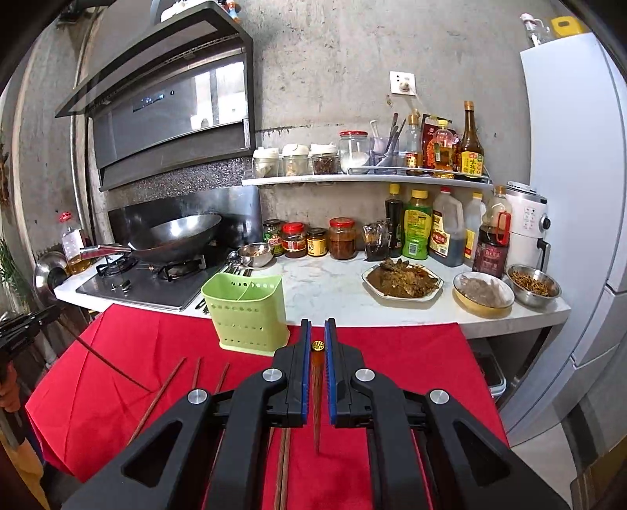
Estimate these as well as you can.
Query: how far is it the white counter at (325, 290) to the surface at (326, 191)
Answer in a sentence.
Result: The distance from the white counter at (325, 290) to the surface at (326, 191) is 36.6 cm.
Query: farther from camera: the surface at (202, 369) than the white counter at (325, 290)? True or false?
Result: false
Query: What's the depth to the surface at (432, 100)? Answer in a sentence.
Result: The surface at (432, 100) sits 60.9 cm from the camera.
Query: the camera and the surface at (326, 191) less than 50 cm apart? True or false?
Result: false
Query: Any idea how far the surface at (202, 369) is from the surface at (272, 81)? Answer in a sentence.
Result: The estimated distance from the surface at (272, 81) to the surface at (202, 369) is 87.9 cm.
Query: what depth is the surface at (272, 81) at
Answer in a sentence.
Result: Seen from the camera, the surface at (272, 81) lies at a depth of 64.4 cm.
